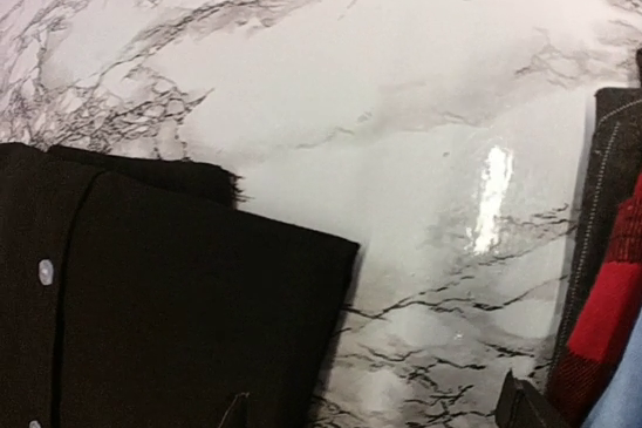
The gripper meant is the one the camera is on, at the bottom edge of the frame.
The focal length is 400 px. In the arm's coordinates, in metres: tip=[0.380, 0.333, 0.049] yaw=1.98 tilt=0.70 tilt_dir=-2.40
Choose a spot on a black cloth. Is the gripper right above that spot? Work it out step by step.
Black cloth: pixel (162, 360)
Spot straight below the gripper: (397, 384)
Gap right in the image: about -0.077 m
Gap up in the image: about 0.006 m
Image right, in the arm's axes = (cos(yaw), sin(yaw)) = (cos(1.98), sin(1.98)) = (-0.398, 0.917)
Image up, in the arm's axes = (-sin(yaw), cos(yaw)) = (-0.917, -0.398)
Move = gap right * image right + gap up * image up = -0.077 * (-0.398, 0.917) + 0.006 * (-0.917, -0.398) = (0.025, -0.073) m
Target = tip + move = (0.380, 0.333) + (0.025, -0.073) = (0.405, 0.260) m
Length of the move = sqrt(0.025^2 + (-0.073)^2) = 0.077 m
Lined up (within 0.02 m)? 0.077 >= 0.02, so no
